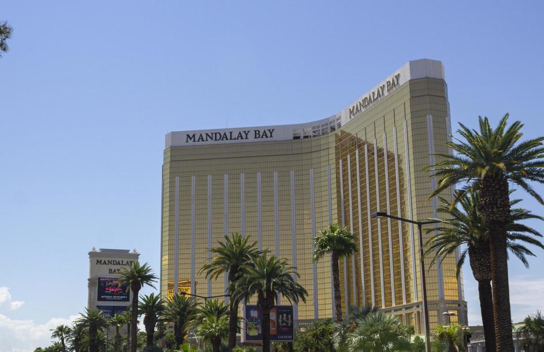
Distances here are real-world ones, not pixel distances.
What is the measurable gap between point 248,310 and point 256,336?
261 centimetres

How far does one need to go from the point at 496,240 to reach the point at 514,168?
14.1 ft

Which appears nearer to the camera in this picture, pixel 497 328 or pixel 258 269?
pixel 497 328

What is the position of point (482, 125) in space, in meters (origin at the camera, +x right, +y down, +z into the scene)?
(12.41, -2.95, 38.46)

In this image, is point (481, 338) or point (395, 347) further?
point (481, 338)

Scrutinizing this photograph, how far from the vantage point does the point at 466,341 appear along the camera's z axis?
7000 cm

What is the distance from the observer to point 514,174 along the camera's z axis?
37.7m

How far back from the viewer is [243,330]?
6422 cm

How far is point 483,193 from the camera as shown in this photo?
37559 mm

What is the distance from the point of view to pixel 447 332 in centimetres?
4079

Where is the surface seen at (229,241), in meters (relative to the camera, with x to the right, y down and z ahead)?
(-4.22, 6.55, 64.74)

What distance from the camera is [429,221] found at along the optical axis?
39897mm

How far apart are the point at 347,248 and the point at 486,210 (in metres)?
32.5

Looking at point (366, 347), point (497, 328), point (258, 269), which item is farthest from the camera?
point (258, 269)

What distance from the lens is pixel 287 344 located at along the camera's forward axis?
2765 inches

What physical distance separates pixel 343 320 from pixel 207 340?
17.8m

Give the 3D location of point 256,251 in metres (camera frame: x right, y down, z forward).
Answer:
(-1.58, 7.72, 66.93)

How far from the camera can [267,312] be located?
58.9 metres

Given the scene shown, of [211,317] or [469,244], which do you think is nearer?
[469,244]

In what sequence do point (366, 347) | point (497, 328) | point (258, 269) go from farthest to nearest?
point (258, 269)
point (366, 347)
point (497, 328)

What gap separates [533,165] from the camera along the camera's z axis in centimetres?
3743

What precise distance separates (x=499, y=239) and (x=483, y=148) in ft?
17.2

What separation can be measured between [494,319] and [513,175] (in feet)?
31.8
